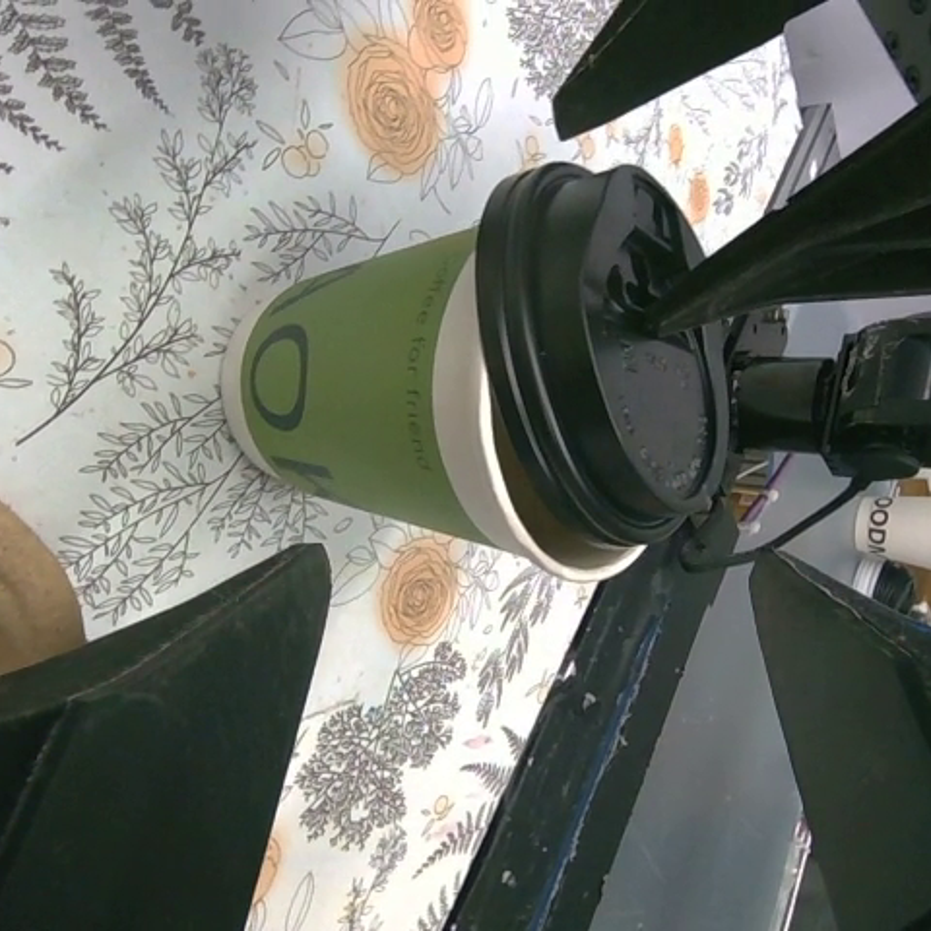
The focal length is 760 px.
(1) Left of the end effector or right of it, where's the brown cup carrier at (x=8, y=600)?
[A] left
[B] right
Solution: [A] left
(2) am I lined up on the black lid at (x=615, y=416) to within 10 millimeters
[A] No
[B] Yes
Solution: [A] No
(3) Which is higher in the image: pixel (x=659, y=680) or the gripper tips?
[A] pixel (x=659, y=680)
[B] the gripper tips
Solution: [B] the gripper tips
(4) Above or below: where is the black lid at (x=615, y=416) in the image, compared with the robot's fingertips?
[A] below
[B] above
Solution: [B] above
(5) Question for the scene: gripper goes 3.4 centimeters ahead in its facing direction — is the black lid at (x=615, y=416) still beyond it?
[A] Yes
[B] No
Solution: [B] No
